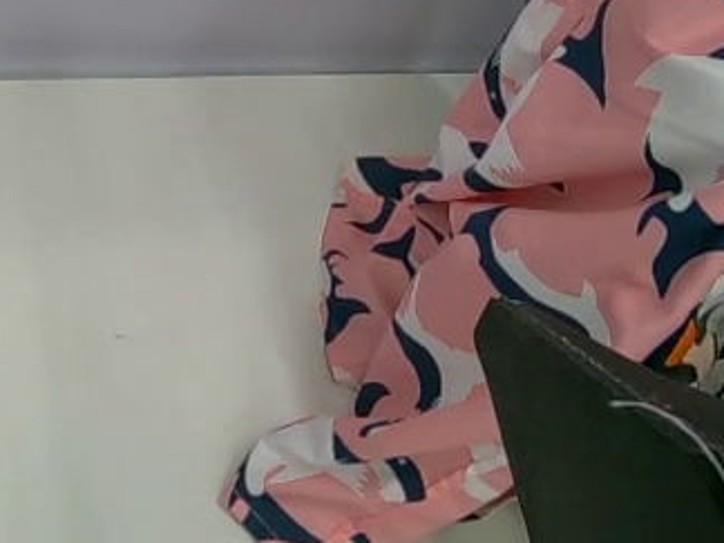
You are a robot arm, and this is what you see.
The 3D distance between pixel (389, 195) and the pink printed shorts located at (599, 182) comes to 333 millimeters.
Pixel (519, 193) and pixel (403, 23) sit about 458 millimeters from each other.
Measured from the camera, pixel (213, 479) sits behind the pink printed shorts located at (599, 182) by 118 millimeters.
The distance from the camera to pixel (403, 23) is 867 millimeters.
